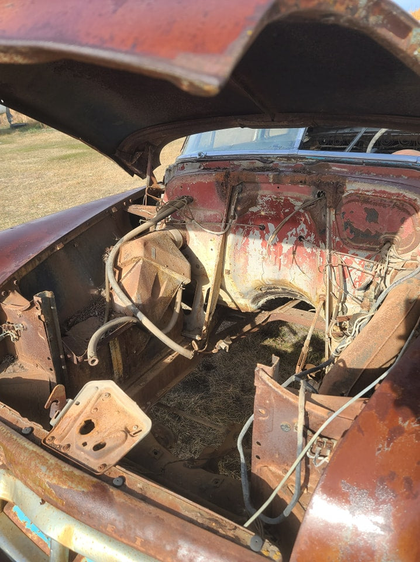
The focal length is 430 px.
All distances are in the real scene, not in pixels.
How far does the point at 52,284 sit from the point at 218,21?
1.94m

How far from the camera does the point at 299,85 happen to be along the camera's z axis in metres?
1.59

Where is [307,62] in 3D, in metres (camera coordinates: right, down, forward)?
(0.32, -0.71, 1.38)

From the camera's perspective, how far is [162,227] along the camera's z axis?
274cm

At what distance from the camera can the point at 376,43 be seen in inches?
45.4

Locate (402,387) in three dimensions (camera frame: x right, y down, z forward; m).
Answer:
(0.58, 0.32, 1.29)

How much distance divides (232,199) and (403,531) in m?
1.88

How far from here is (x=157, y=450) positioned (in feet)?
6.95

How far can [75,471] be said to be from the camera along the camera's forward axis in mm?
1480

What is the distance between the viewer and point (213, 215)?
8.60 ft

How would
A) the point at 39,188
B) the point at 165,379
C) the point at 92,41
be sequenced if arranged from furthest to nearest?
the point at 39,188
the point at 165,379
the point at 92,41

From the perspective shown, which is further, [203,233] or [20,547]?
[203,233]

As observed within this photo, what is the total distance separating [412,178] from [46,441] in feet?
6.70

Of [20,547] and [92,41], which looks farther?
[20,547]

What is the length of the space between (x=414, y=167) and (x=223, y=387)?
2.02 m

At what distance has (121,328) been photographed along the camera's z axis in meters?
2.28

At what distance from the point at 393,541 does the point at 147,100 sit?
1886mm

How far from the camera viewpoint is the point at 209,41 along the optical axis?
0.81m

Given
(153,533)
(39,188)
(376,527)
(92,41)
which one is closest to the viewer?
(92,41)

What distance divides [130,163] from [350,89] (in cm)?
150

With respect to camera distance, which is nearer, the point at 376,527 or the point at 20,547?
the point at 376,527

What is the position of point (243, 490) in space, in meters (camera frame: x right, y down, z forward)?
(0.12, 0.76, 1.54)

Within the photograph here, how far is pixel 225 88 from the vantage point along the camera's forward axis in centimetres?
174
